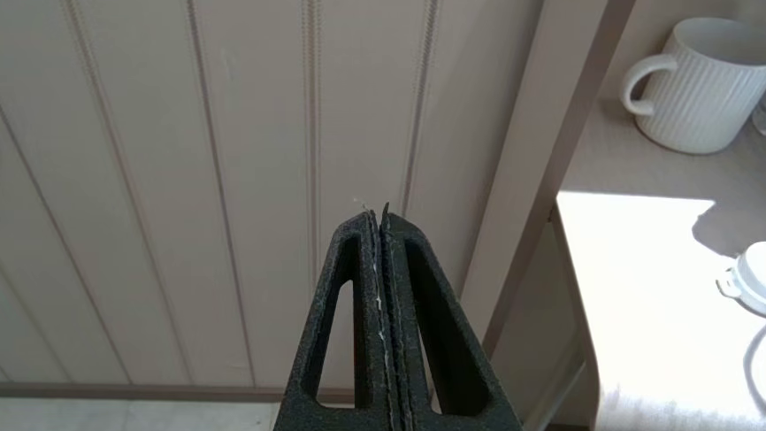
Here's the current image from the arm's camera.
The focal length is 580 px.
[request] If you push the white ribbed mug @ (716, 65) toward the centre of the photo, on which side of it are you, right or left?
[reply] Right
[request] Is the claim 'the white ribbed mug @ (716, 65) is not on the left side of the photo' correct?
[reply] Yes
